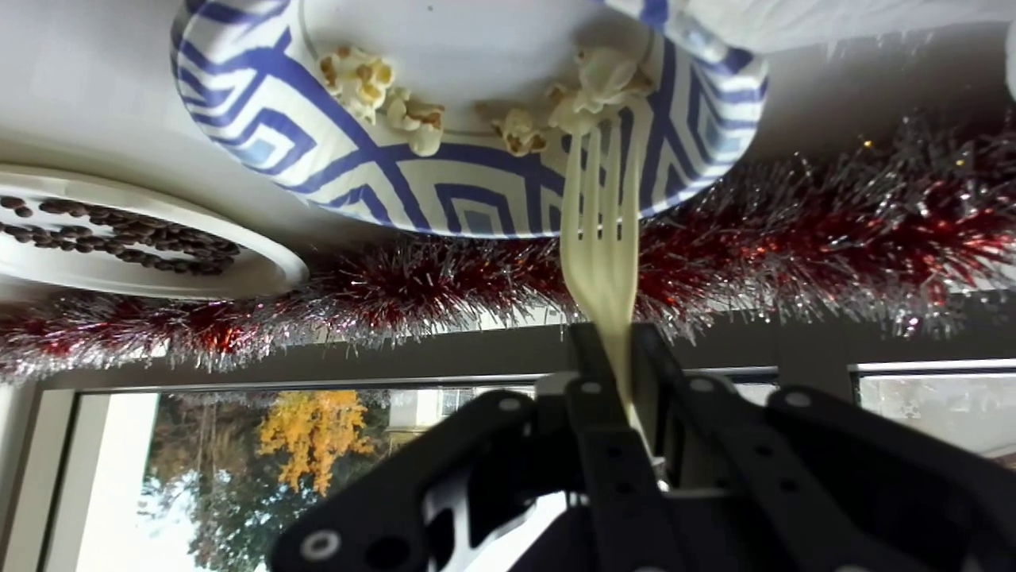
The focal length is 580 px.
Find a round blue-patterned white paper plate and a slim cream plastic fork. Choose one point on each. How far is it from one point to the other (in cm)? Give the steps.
Round blue-patterned white paper plate: at (474, 52), depth ≈ 17.4 cm
Slim cream plastic fork: at (598, 253), depth ≈ 17.5 cm
Gap in the image plane ≈ 7.0 cm
Depth gap = 17.5 - 17.4 = 0.1 cm
Distance = sqrt(gap in the image plane^2 + depth gap^2) = sqrt(7.0^2 + 0.1^2) = 7.0 cm
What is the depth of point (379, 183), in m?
0.20
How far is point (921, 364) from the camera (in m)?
0.39
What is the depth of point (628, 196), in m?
0.18
